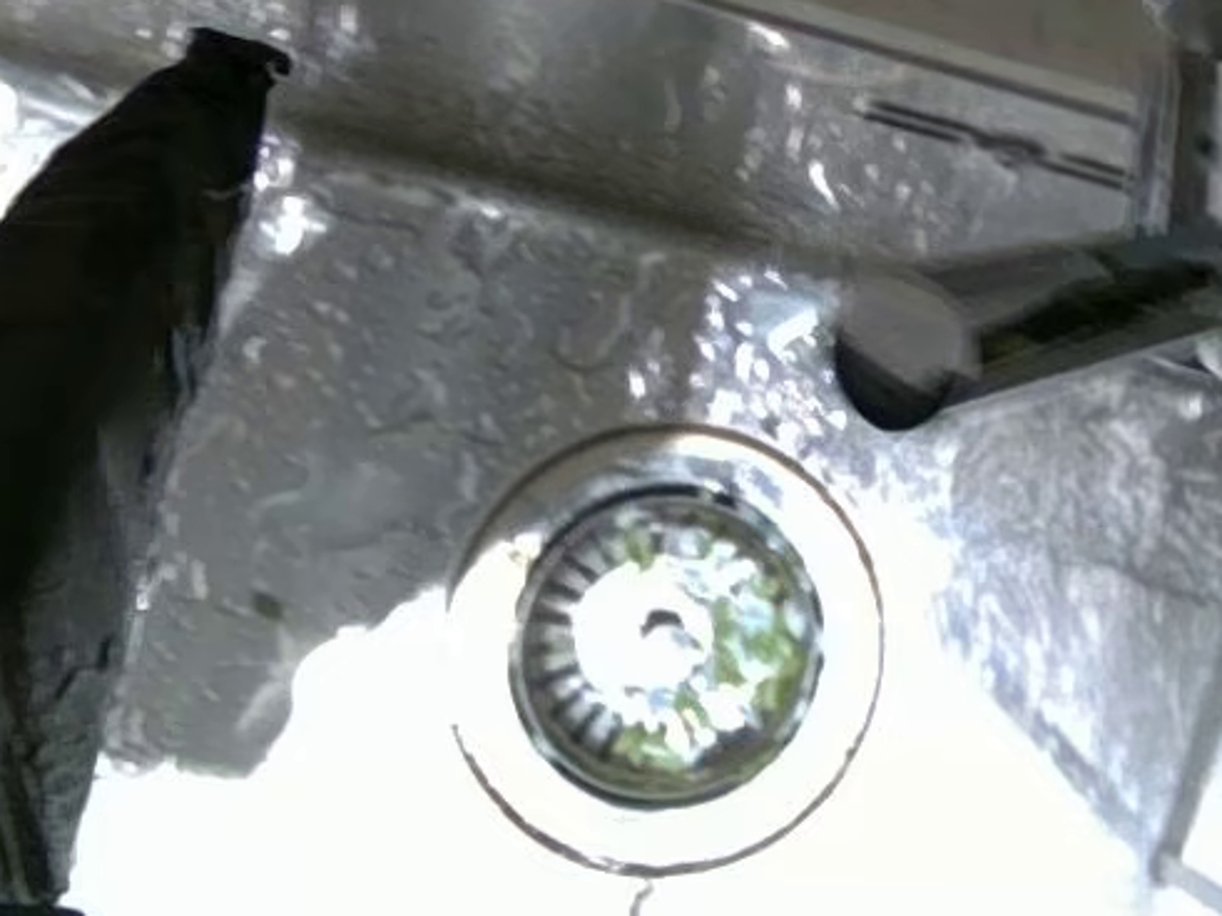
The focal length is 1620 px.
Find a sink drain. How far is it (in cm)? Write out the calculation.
Location: (663, 601)
Endpoints: (665, 431), (665, 869)
Size in the image = 869 - 431 = 438 px
Real size ≈ 11.1 cm
Distance = focal length × real size / size in the image = 1620 × 11.1 / 438 = 41.1 cm
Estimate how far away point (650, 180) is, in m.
0.363
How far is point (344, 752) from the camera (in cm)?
39.5
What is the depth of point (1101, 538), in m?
0.416
